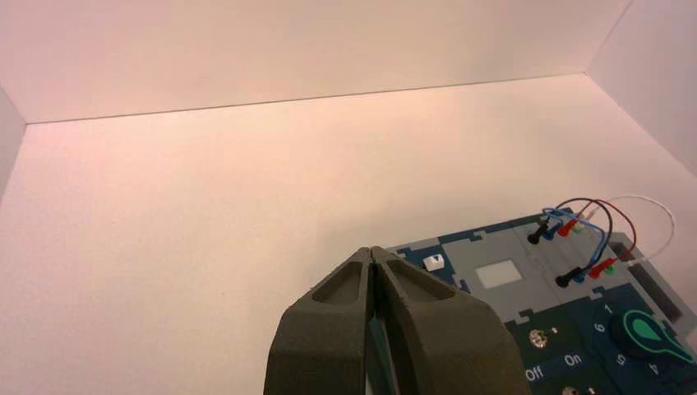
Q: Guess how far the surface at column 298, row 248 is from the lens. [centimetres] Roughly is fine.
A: Looks like 48 centimetres.
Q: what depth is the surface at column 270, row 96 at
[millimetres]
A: It's roughly 637 millimetres from the lens.
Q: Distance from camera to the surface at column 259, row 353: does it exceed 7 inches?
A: Yes.
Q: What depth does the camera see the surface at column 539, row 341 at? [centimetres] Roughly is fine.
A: Approximately 35 centimetres.
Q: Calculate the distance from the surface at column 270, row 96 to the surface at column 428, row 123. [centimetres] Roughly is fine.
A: Close to 29 centimetres.
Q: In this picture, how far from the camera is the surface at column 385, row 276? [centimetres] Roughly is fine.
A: Looks like 11 centimetres.
